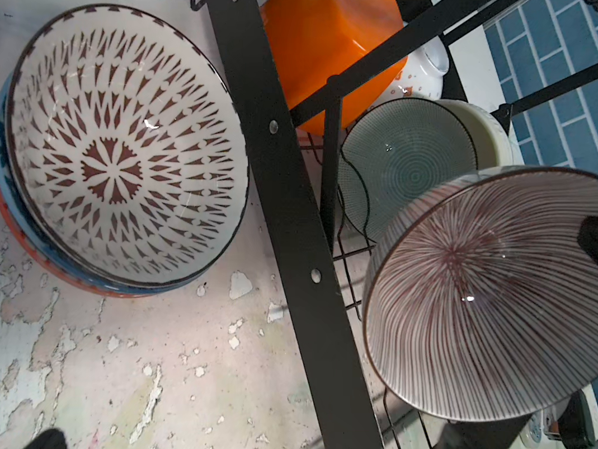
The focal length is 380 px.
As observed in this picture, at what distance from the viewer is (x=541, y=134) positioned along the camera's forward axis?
0.773 meters

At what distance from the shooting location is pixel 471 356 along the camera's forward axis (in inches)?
8.04

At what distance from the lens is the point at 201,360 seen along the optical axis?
23.8 centimetres

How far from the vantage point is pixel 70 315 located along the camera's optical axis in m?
0.194

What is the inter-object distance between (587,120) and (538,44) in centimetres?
16.6

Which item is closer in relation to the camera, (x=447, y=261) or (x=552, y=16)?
(x=447, y=261)

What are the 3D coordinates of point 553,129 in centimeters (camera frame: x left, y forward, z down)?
(-45.6, 76.1, -16.2)

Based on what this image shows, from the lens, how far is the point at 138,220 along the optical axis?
19.3cm

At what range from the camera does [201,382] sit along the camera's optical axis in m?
0.235

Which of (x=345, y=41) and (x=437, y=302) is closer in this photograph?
(x=437, y=302)

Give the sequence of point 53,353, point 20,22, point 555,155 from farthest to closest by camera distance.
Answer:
point 555,155, point 20,22, point 53,353

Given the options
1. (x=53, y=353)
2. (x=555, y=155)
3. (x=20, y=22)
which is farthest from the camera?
(x=555, y=155)

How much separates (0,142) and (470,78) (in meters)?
0.699

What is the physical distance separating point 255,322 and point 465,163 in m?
0.188

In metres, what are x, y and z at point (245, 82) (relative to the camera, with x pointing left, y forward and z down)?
(0.041, 0.268, -0.095)

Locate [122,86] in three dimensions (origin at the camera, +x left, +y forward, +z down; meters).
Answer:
(0.093, 0.186, -0.067)

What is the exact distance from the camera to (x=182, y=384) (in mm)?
226

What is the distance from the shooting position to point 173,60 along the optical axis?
0.606 feet

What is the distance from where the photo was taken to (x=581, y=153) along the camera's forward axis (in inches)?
28.65

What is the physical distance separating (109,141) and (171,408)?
14.9 centimetres

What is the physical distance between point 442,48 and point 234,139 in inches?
11.37

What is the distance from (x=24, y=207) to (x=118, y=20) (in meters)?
0.086

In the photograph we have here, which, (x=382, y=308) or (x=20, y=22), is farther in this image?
(x=20, y=22)
